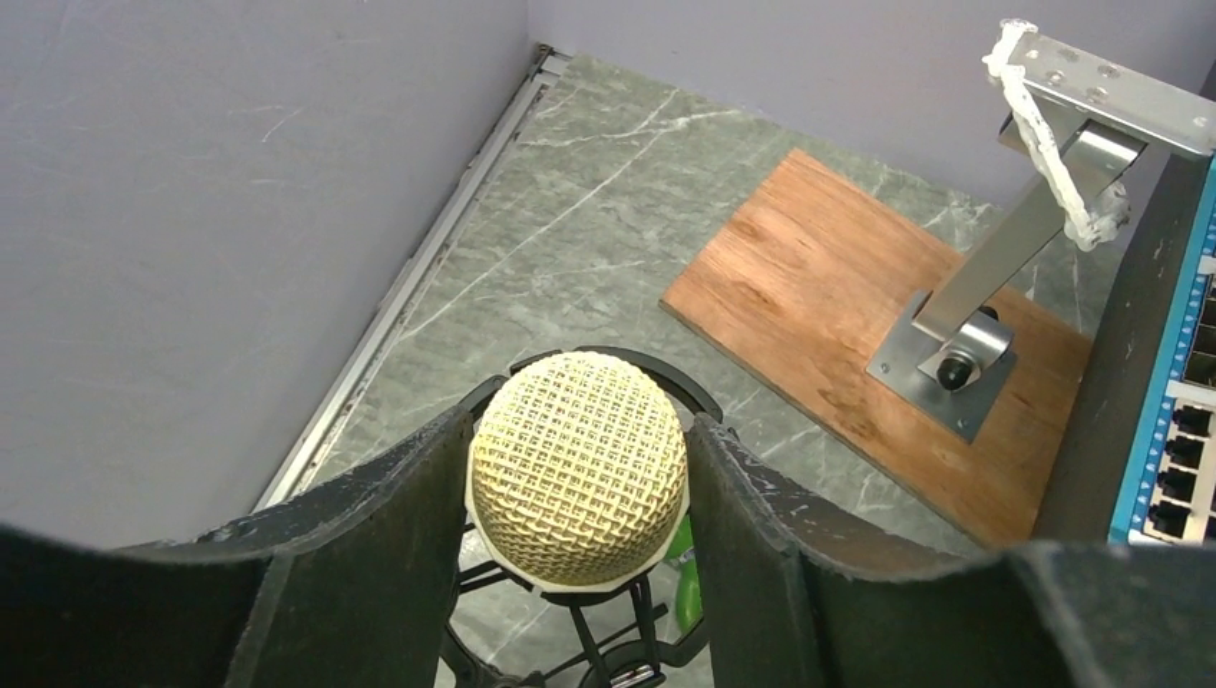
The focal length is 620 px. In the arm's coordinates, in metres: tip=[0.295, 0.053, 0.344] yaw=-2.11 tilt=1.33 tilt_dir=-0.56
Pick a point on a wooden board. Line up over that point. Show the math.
Wooden board: at (861, 330)
Where the gripper would land: (581, 420)
Offset right in the picture ~ 0.251 m
Offset up in the picture ~ 0.196 m
Picture right, in the arm's axes = (cos(yaw), sin(yaw)) = (cos(-2.11), sin(-2.11)) = (-0.513, -0.858)
Picture up, in the arm's axes = (-sin(yaw), cos(yaw)) = (0.858, -0.513)
Move = offset right * picture right + offset up * picture up = 0.251 * (-0.513, -0.858) + 0.196 * (0.858, -0.513) = (0.039, -0.316) m
Goal = tip + move = (0.295, 0.053) + (0.039, -0.316) = (0.334, -0.263) m
Length of the move = sqrt(0.039**2 + (-0.316)**2) = 0.318 m
Already lined up (within 0.02 m)? 0.318 >= 0.02, so no
